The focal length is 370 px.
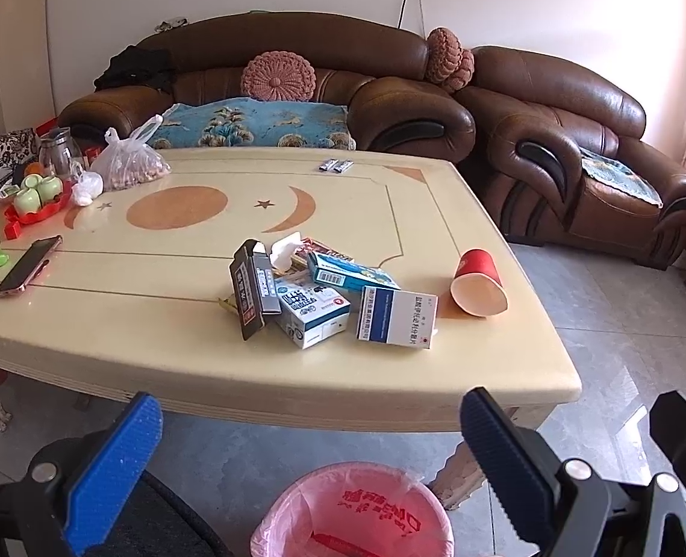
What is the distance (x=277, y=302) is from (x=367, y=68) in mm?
1710

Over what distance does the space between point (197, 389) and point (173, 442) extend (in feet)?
1.65

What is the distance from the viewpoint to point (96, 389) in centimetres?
37.8

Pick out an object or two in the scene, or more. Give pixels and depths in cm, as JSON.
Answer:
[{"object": "cream coffee table", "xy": [169, 368], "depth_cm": 36.3}, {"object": "pink bag", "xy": [353, 549], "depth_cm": 57.1}, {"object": "phone", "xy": [28, 266], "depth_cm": 45.0}, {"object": "red tray", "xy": [44, 214], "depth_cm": 60.2}, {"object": "red paper cup", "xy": [479, 284], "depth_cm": 44.9}]

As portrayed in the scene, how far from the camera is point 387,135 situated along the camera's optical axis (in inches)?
52.03

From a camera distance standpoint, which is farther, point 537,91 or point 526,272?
point 537,91

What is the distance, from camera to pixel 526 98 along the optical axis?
1.71 metres

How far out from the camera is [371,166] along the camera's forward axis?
900 mm

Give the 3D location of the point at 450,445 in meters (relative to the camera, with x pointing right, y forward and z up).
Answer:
(0.263, 0.792, -0.393)

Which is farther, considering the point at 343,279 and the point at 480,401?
the point at 343,279

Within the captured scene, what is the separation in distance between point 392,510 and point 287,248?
0.45 m

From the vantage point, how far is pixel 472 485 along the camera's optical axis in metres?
0.57

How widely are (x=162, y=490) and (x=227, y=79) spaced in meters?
1.89

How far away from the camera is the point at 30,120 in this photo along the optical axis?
5.807ft

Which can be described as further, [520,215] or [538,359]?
[520,215]

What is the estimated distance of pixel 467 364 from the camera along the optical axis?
0.41 m

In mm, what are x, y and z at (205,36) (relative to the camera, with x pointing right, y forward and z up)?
(-716, 1607, 1335)

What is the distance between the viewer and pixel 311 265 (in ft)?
1.43
